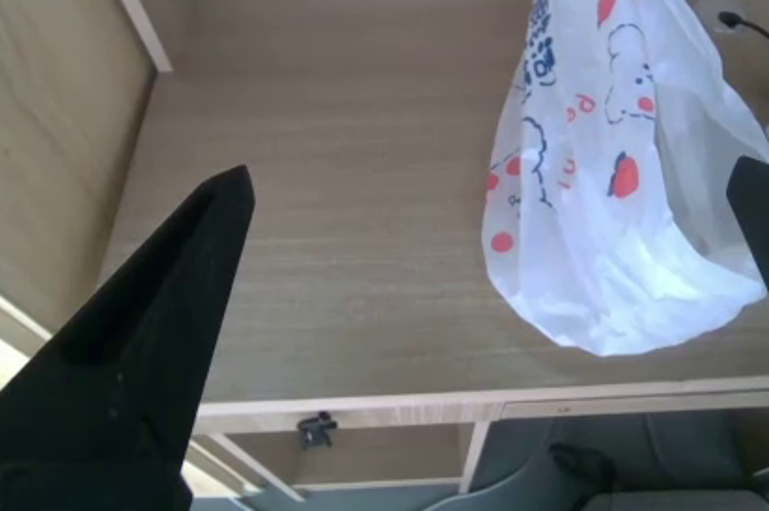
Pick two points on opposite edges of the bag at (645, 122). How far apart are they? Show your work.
Actual span ≈ 21.4 cm
Edges: (502, 110), (762, 132)
Span in pixels = √((762 − 502)² + (132 − 110)²) = 261 px
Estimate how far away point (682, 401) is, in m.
0.54
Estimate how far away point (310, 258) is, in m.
0.50
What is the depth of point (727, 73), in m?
0.62
